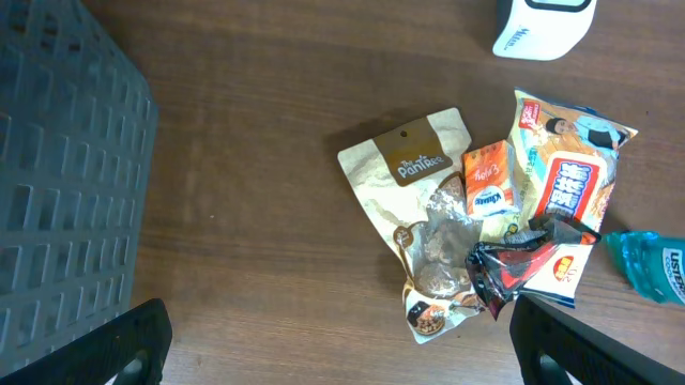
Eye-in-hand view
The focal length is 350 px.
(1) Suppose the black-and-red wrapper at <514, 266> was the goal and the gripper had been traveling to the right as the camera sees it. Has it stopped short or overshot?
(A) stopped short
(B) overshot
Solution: A
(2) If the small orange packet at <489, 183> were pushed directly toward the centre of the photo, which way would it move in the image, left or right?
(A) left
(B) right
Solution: A
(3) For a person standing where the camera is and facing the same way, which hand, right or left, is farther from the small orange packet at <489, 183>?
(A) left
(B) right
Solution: A
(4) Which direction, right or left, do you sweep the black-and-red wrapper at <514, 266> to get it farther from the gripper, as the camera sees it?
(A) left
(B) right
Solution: B
